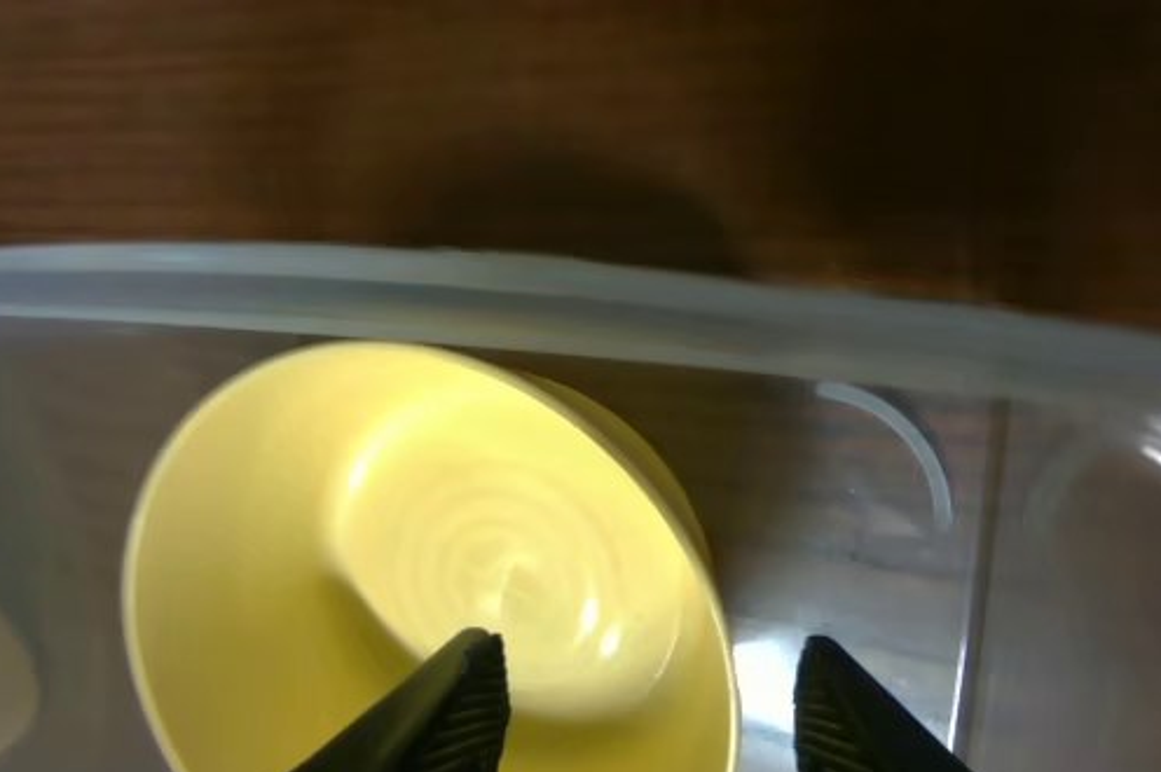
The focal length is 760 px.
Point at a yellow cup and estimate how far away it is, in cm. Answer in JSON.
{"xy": [401, 494], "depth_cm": 17.2}
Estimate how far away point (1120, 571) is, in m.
0.148
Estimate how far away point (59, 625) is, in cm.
22.9
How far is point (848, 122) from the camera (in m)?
0.144
